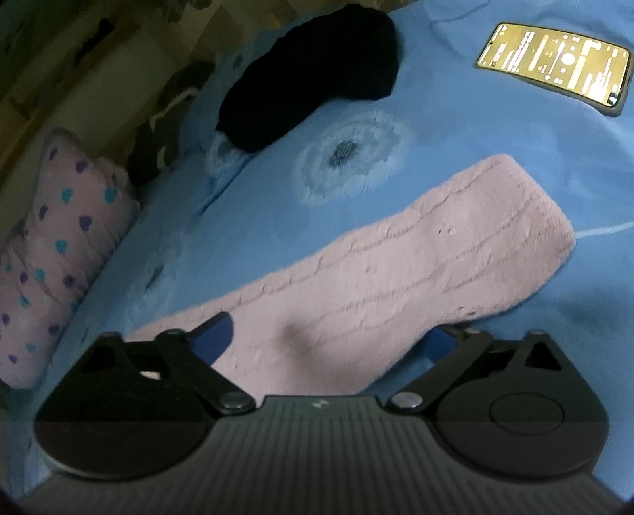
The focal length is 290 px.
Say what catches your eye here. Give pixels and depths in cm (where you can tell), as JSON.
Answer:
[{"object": "lit screen", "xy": [555, 59]}, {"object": "black garment", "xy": [314, 74], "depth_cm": 36.5}]

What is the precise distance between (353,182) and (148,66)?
133.6 centimetres

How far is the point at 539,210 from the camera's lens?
124mm

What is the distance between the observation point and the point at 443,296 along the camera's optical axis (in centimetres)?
13.7

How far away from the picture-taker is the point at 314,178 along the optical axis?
0.277m

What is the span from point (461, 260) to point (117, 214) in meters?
0.835

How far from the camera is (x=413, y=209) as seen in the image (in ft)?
0.592

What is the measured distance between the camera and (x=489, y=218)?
5.68 inches

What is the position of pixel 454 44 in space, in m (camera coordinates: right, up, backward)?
(0.145, 0.222, -0.242)

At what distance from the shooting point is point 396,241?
0.175 meters

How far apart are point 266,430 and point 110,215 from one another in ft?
2.750

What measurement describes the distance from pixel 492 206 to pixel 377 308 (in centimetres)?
8.7

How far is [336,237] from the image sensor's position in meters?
0.213

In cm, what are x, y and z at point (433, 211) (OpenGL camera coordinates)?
(6.8, 2.1, -17.1)

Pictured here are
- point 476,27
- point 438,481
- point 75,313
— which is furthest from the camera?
point 75,313

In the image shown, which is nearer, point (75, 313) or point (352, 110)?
point (352, 110)

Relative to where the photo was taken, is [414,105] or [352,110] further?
[352,110]

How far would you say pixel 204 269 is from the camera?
0.296 metres
